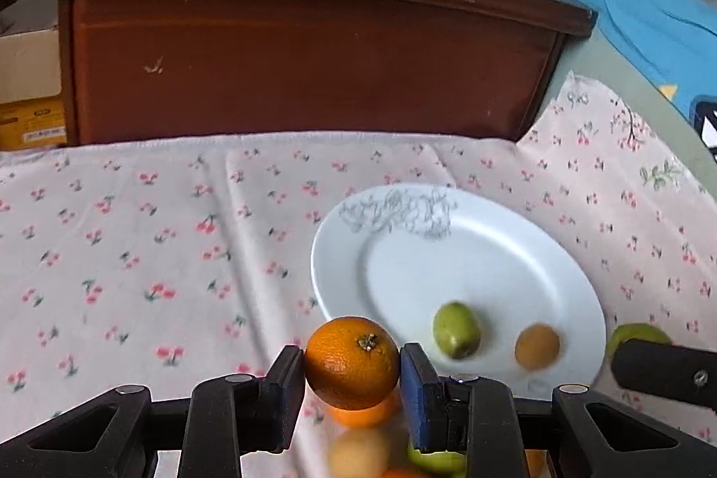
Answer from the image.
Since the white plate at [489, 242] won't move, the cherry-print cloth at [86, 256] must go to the right in the image to meet it.
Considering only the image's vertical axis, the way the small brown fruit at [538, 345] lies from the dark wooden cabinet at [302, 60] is down.
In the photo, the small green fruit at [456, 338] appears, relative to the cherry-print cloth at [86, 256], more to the right.
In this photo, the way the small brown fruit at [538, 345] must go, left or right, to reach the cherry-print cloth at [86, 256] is left.
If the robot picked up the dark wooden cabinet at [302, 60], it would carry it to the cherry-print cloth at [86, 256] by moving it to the left in the frame.
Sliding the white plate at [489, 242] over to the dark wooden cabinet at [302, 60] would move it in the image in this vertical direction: up.
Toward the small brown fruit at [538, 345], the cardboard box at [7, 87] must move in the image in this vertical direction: down.
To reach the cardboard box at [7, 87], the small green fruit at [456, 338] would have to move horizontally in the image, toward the left.
